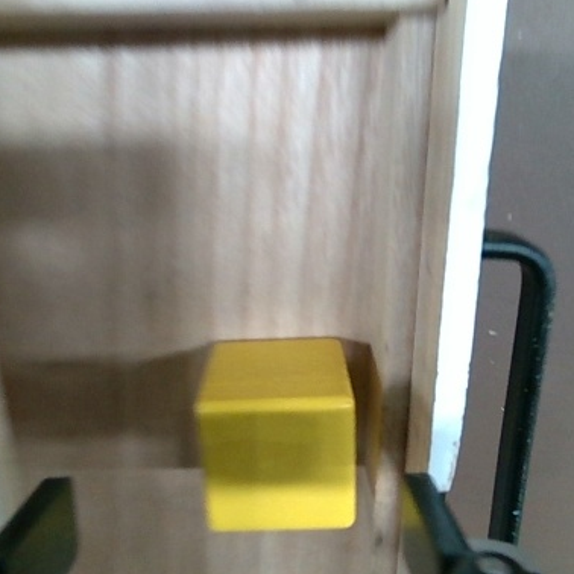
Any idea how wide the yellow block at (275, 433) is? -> 44 millimetres
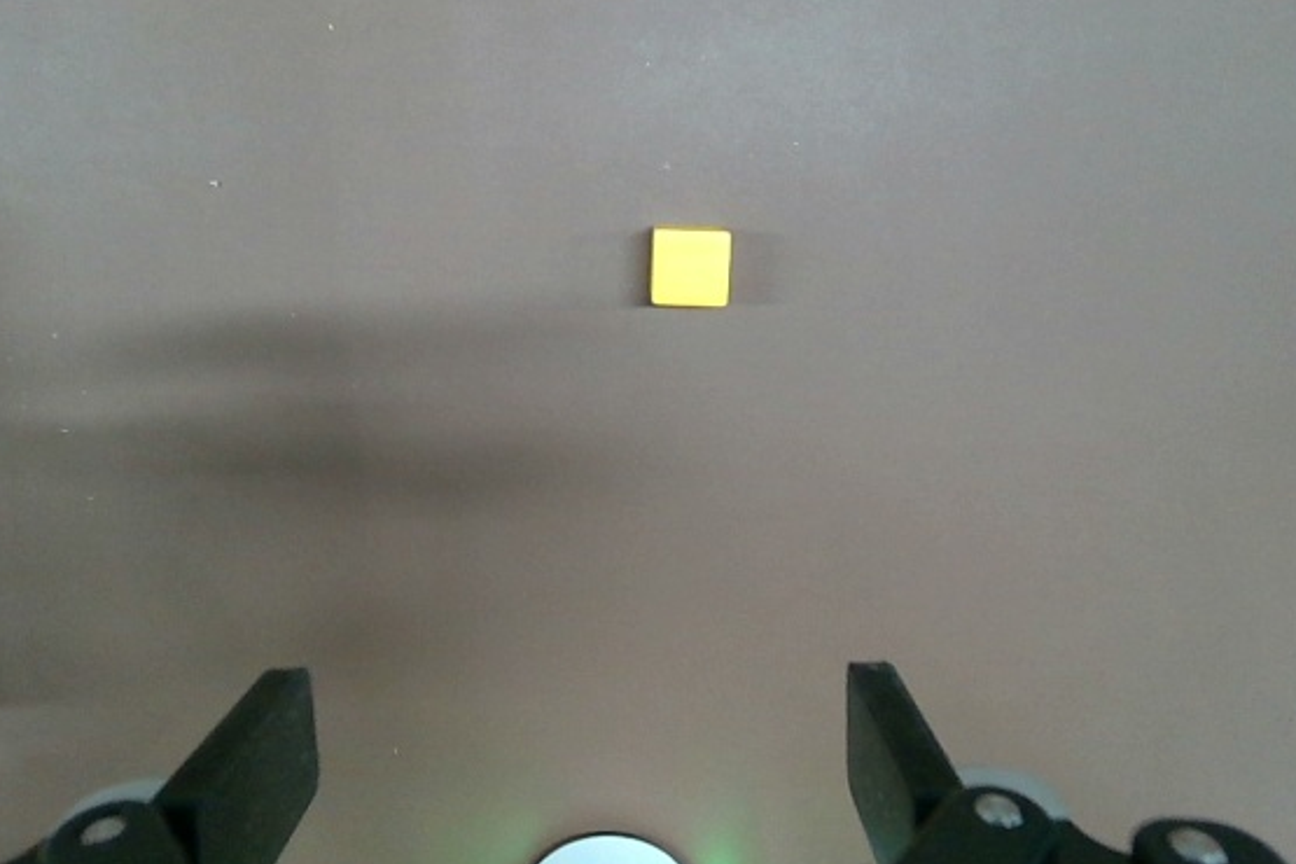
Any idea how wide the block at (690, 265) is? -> 55 millimetres
